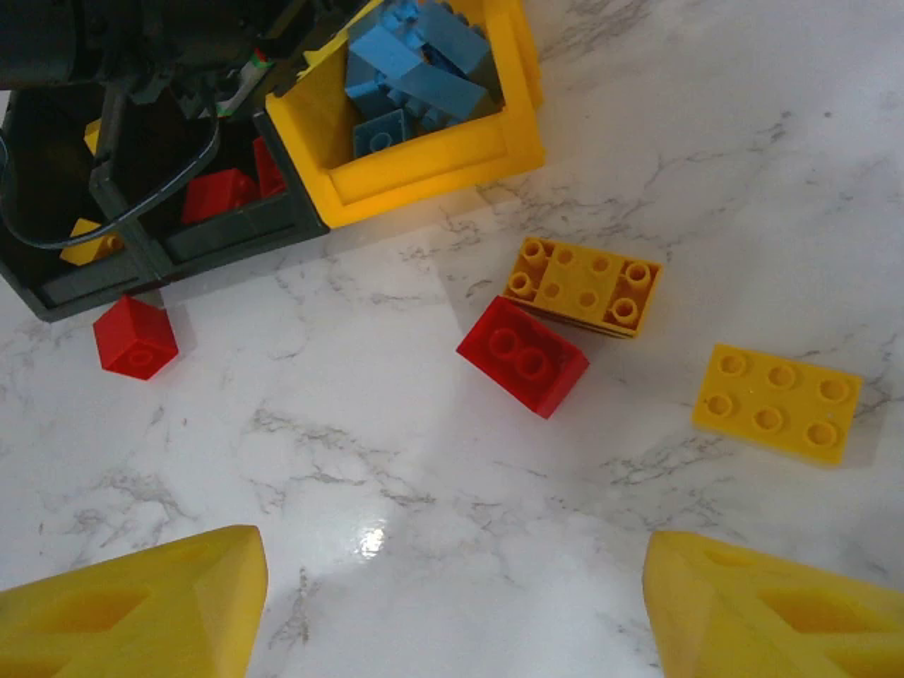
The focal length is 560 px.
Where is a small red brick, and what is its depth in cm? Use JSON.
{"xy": [136, 341], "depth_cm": 33.5}
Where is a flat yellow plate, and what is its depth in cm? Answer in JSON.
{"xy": [777, 403], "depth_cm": 19.4}
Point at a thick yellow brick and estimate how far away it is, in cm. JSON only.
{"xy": [586, 287], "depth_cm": 23.7}
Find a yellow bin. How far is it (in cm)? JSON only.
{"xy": [425, 161], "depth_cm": 26.8}
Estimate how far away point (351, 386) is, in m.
0.297
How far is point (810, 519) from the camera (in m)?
0.198
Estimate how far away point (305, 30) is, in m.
0.192
